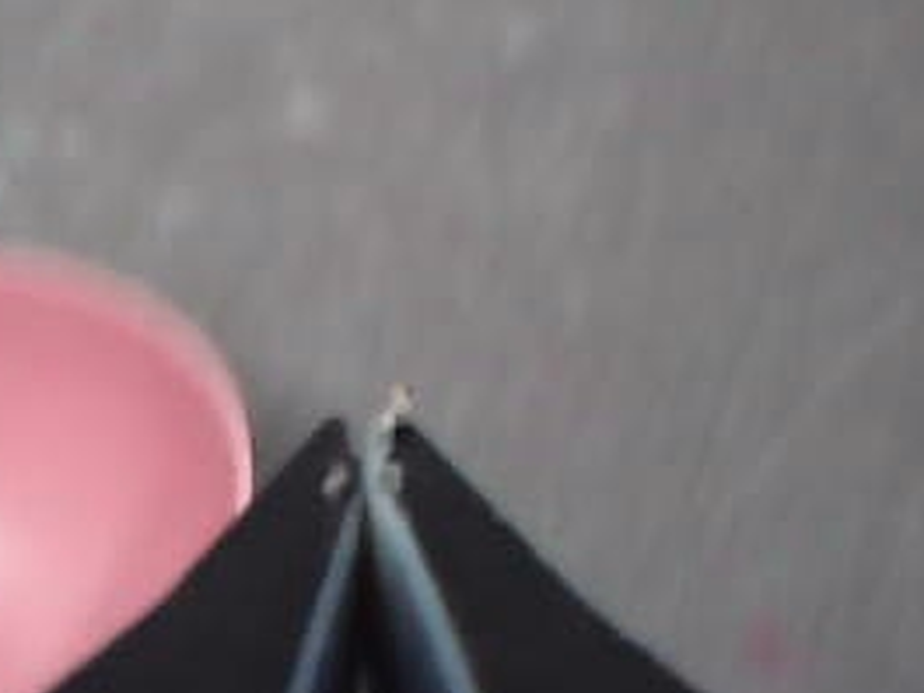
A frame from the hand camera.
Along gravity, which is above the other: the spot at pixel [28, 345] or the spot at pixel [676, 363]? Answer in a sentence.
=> It's the spot at pixel [28, 345].
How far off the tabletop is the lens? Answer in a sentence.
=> The camera is at 282 mm.
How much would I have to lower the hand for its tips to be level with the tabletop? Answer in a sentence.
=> The tips are 185 mm up.
